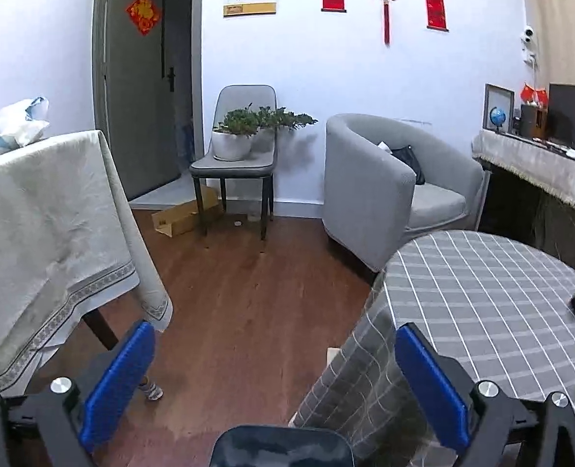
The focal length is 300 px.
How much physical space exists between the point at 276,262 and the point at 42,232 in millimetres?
1163

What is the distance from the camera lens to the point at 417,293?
14.82 inches

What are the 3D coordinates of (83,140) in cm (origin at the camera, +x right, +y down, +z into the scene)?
(-31.8, -14.9, 37.9)

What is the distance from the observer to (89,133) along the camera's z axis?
39.2 cm

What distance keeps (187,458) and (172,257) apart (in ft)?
3.469

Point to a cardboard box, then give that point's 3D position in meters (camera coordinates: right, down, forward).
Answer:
(182, 218), at (-0.662, -0.099, 1.825)

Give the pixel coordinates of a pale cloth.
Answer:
[5,232]

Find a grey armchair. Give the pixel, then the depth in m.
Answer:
(393, 188), 1.019 m

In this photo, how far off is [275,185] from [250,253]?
0.568 m

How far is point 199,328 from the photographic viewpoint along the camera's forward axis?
3.317ft

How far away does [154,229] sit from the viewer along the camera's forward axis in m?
1.763

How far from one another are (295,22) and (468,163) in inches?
48.21

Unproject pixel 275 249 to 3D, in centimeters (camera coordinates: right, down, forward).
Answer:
(-6.0, 8.4, 155.1)

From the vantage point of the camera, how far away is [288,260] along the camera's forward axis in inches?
57.50

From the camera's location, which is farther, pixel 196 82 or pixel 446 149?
pixel 196 82

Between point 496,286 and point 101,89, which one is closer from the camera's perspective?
point 496,286

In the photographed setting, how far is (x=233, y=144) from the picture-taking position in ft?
4.695

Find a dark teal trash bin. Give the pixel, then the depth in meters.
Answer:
(280, 458), 0.478 meters

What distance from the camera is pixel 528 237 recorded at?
5.004ft

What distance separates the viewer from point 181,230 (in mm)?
1686

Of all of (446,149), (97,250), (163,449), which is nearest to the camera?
(97,250)
